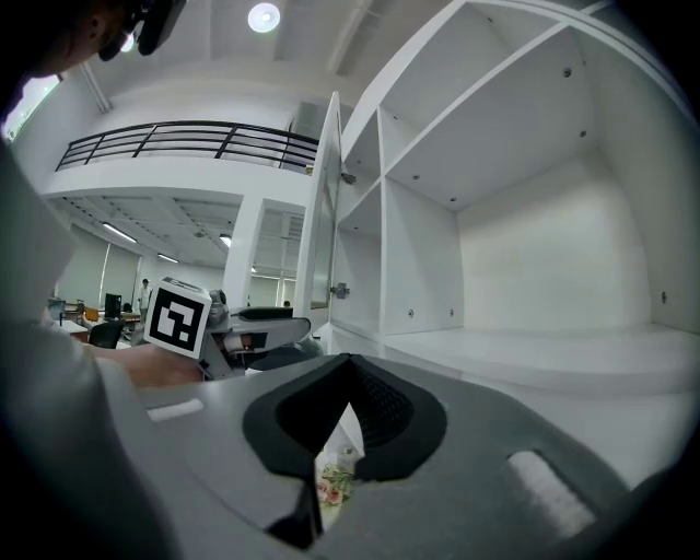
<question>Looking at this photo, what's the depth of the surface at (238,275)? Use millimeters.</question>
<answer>1347 mm</answer>
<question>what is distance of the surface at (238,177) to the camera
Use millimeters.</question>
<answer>1407 mm</answer>
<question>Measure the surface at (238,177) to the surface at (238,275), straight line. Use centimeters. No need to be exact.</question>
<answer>105 cm</answer>
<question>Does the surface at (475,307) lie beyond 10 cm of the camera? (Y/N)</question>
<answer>Y</answer>
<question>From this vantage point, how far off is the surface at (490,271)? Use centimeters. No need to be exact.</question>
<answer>30 cm</answer>
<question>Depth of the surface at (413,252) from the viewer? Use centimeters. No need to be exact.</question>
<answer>30 cm</answer>
